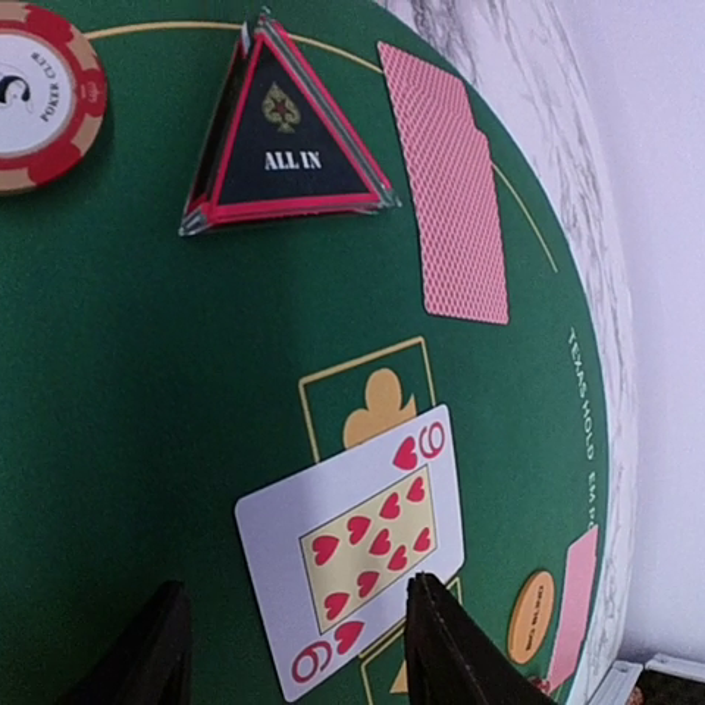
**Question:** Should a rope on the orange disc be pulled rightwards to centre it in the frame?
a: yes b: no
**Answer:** b

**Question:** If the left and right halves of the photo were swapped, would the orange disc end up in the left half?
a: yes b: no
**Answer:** a

